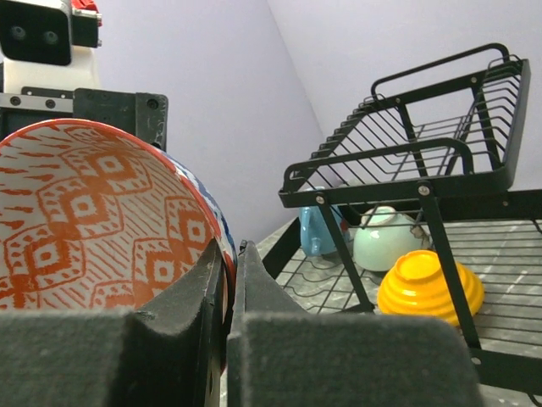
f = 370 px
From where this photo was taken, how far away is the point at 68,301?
0.164 meters
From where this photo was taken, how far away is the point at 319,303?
0.567 meters
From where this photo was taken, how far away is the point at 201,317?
0.073 meters
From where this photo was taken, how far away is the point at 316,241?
0.647 meters
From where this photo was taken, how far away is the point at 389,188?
0.313 meters
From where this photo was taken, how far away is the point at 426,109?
0.691 meters
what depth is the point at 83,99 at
0.233 meters
